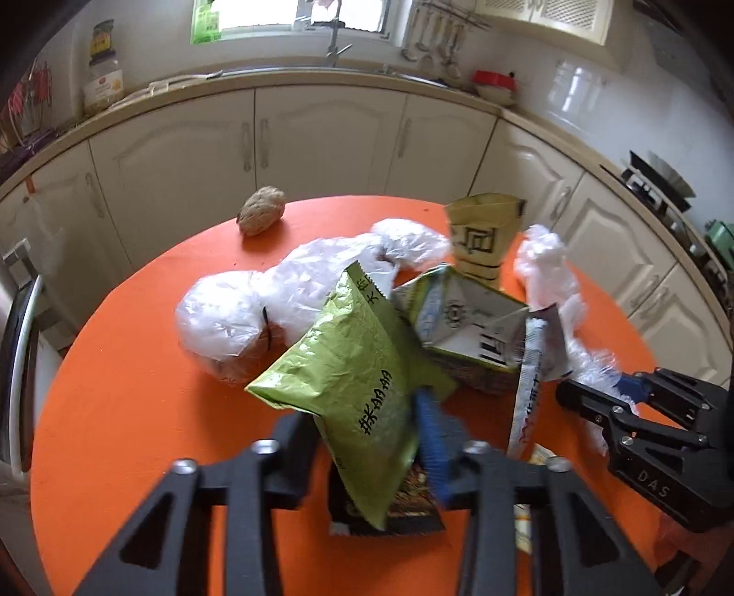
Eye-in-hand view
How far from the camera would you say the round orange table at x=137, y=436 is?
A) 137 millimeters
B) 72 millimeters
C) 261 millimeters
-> A
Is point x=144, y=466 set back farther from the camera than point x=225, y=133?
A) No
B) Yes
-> A
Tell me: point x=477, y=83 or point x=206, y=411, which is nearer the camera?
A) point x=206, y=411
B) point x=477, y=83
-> A
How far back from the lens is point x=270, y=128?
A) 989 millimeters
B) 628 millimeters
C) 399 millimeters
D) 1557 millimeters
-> B
